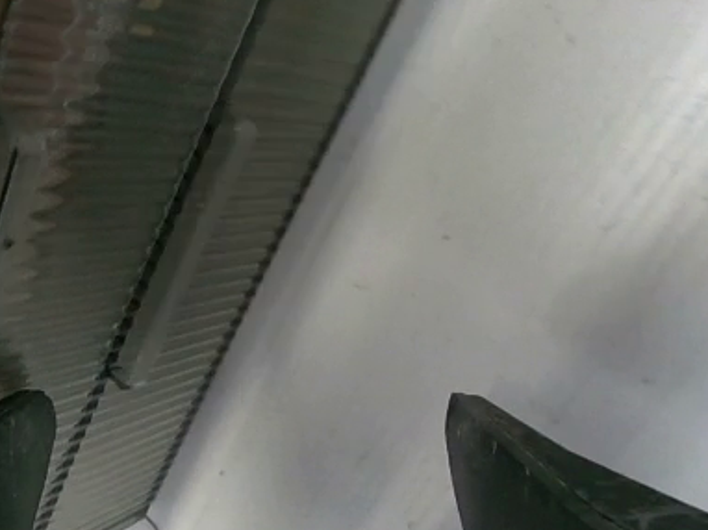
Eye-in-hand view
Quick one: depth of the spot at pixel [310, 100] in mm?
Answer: 171 millimeters.
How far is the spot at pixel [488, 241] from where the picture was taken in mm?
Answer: 176 millimeters.
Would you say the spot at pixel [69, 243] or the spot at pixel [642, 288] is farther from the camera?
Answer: The spot at pixel [642, 288].
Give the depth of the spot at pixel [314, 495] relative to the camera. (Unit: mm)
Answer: 210 millimeters.
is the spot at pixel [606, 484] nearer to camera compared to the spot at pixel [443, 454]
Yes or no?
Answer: Yes.
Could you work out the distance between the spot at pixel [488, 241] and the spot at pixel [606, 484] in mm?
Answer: 87 millimeters.
